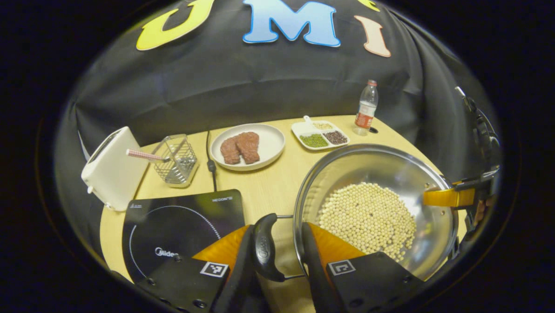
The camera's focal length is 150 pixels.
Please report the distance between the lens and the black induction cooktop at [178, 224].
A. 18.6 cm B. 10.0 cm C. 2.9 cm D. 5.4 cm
A
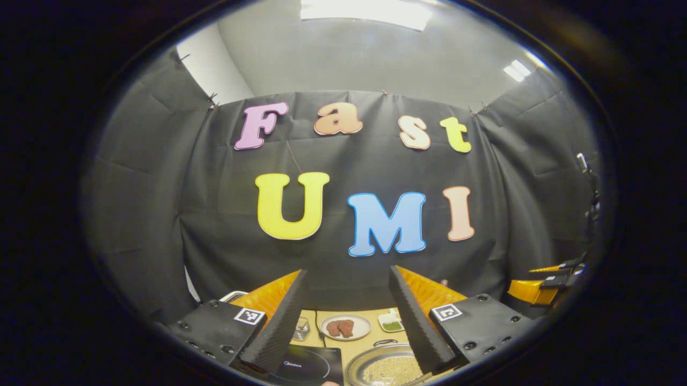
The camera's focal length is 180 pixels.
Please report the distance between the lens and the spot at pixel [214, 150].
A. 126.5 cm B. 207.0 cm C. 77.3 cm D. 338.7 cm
C
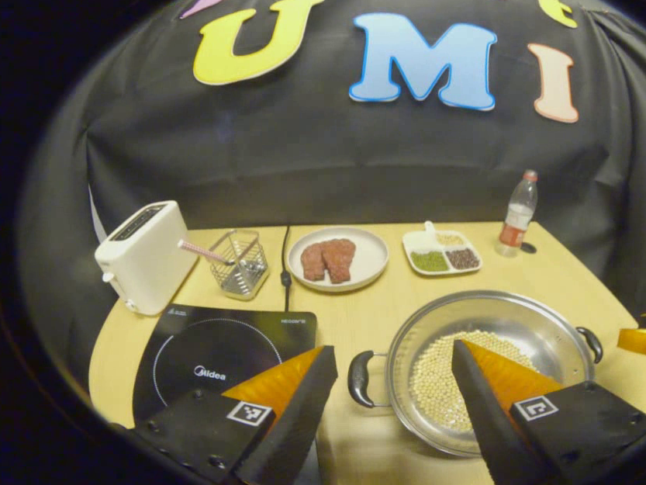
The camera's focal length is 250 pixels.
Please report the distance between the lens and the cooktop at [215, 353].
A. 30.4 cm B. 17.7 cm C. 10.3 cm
A
